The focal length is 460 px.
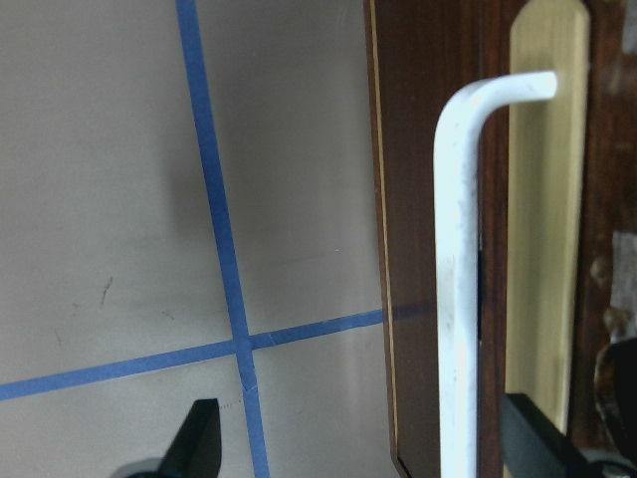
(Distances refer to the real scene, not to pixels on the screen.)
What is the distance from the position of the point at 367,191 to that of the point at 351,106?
2.06 inches

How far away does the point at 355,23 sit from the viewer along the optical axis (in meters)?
0.262

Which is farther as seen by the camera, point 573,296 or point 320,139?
point 320,139

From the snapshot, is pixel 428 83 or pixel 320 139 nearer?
pixel 428 83

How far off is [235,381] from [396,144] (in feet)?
0.583

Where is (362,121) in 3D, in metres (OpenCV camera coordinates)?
(0.025, -0.071, 0.276)

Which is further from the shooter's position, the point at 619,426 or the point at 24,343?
the point at 24,343

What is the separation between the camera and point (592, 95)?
118 mm

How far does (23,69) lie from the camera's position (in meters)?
0.228

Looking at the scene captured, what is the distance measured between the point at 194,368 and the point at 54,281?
0.095 meters

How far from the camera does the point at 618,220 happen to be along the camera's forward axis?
4.64 inches

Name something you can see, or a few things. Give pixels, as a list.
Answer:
- drawer [410, 199]

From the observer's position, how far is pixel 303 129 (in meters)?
0.268

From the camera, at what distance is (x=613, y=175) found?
0.383 feet

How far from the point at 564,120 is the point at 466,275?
0.163ft

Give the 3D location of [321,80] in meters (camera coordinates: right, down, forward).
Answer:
(0.000, -0.092, 0.264)

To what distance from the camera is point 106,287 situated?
0.262 metres

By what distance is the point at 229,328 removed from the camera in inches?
11.27
